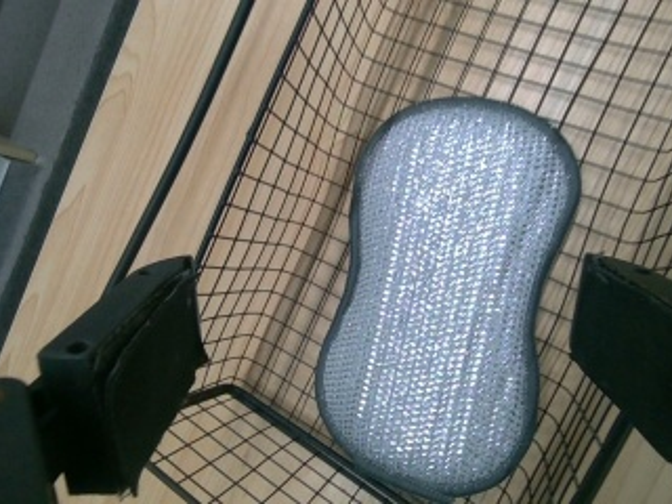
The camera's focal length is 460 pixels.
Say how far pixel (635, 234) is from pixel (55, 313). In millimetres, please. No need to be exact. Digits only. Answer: 350
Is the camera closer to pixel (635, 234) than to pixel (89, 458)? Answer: Nope
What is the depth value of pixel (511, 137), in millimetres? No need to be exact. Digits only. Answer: 192
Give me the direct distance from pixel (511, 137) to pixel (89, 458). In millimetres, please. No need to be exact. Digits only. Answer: 185
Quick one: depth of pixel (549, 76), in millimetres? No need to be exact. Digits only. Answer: 206
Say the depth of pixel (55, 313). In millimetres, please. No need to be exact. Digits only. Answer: 318
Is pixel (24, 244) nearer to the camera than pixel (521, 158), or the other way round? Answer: pixel (521, 158)
